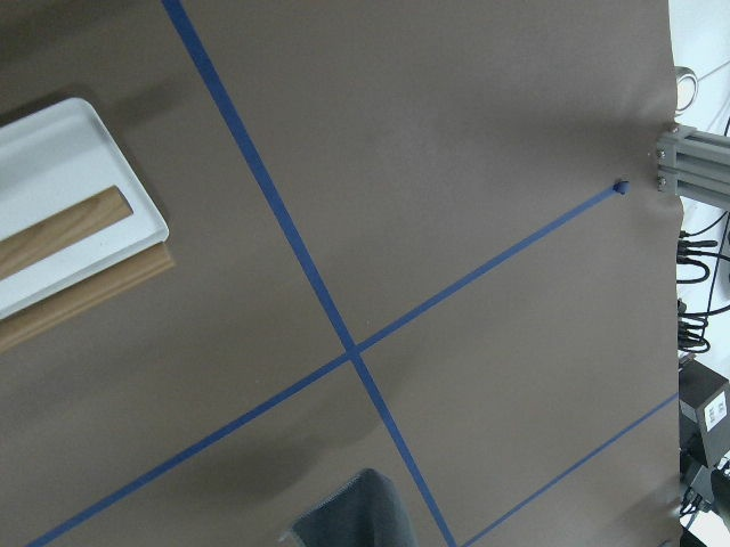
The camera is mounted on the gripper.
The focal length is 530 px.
> What distance separates point (598, 105) from the camera (millimeters)?
494 millimeters
> Point (548, 25) or point (438, 292): which one is nearer the camera?
point (548, 25)
> distance point (598, 105) and point (438, 292)
Use millimeters.
229 millimeters
> If I'm looking through this camera, how far away is point (49, 199) (millimeters)?
337 millimeters
> Please identify which of point (634, 259) and point (200, 271) is nearest the camera.
point (200, 271)
> i need the depth for point (656, 438)
Use millimeters.
814 millimeters
> How far are point (200, 271) and point (656, 438) from each other (millimeters)?
750 millimeters
